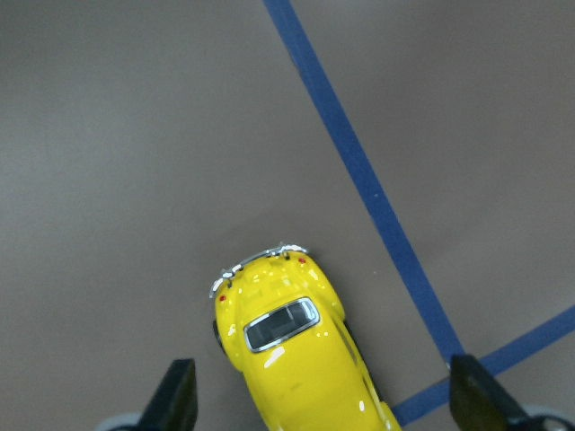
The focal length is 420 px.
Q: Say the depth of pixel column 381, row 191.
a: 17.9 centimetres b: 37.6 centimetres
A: a
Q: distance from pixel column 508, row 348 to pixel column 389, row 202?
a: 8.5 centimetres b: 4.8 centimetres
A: a
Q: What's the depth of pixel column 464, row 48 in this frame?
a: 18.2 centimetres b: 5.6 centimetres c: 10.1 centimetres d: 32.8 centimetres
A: a
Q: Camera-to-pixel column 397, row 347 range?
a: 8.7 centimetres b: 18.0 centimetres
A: b
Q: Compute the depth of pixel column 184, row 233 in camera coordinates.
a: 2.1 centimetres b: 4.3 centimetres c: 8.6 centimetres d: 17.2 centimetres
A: d
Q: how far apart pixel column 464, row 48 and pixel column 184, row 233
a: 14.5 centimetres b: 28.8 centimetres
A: a
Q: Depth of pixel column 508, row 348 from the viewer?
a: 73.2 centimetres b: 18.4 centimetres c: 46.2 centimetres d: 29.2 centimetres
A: b
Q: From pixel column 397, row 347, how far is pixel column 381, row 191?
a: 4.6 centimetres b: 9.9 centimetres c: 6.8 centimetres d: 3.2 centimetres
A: c
